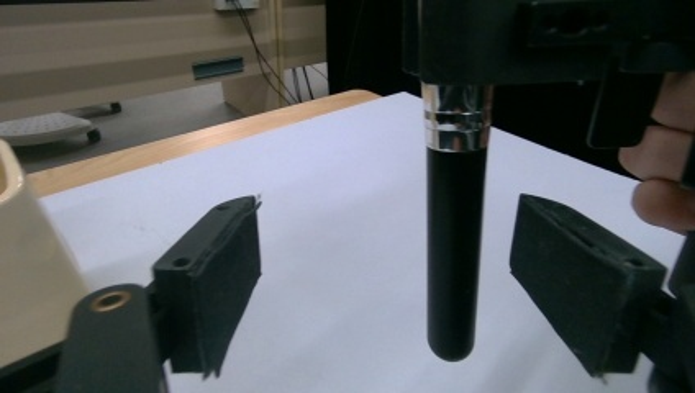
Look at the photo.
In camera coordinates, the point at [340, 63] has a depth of 147.9 cm.
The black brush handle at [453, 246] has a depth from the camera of 9.7 cm.
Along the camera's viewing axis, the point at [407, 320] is 23.8 cm out.
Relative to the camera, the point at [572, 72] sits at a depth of 7.7 cm.
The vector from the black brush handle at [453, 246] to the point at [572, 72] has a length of 5.0 cm.
